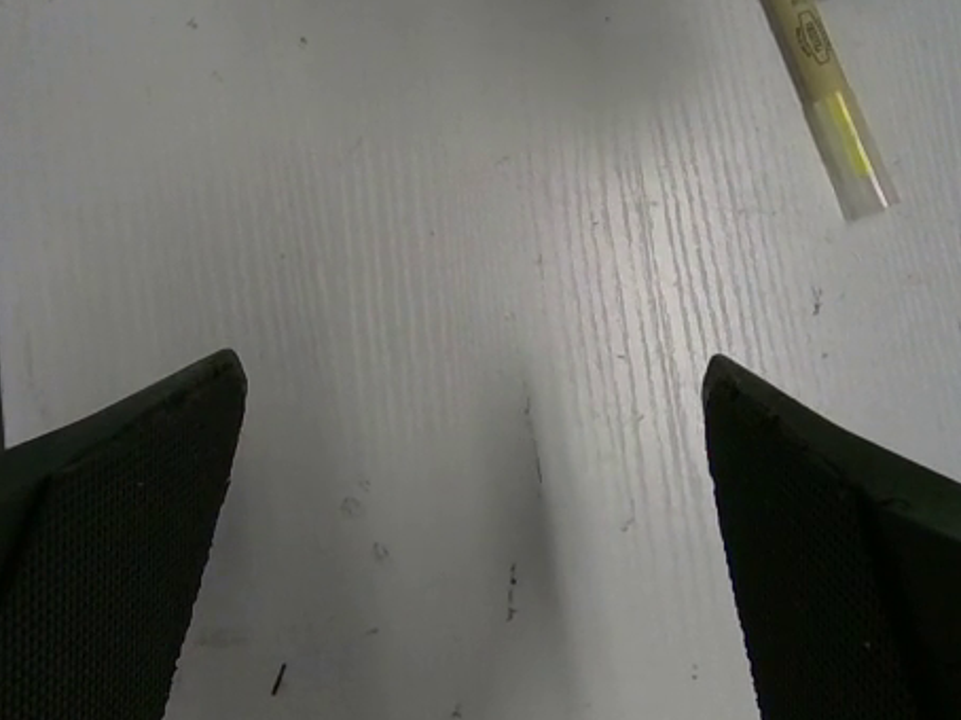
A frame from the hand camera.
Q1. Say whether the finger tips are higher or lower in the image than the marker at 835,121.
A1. Lower.

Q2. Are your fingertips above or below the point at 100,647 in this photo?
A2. Above.

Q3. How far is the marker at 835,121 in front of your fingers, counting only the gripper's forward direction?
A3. About 11.6 cm.

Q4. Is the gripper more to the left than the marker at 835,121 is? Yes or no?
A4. Yes.

